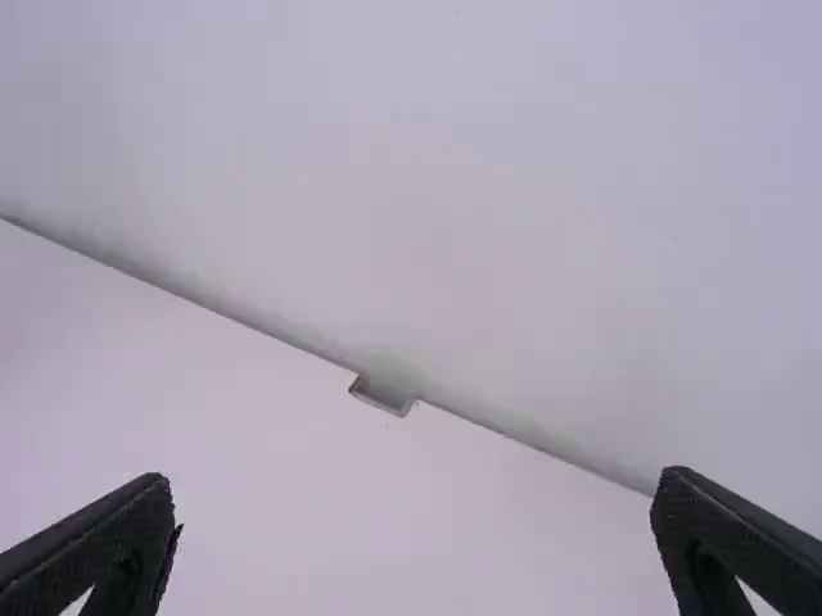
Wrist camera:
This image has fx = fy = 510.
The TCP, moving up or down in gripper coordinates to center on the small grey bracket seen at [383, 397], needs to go 234 millimeters down.
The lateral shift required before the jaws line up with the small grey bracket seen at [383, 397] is 33 millimeters left.
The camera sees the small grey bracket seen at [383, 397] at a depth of 524 millimeters.
